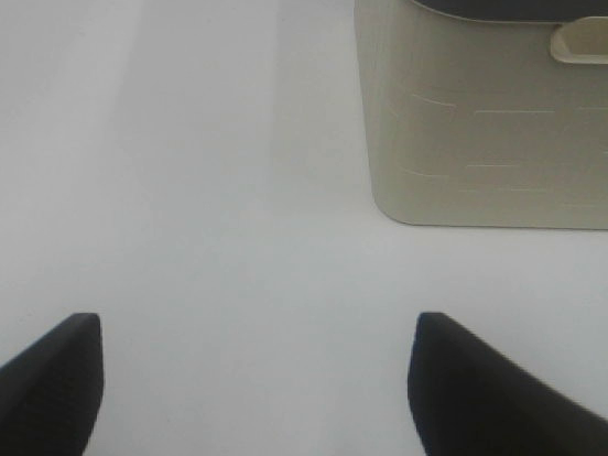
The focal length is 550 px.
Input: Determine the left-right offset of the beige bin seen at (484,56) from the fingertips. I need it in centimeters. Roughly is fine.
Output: 13 cm to the right
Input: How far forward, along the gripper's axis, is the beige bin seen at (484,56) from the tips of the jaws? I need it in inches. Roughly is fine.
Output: about 8 in
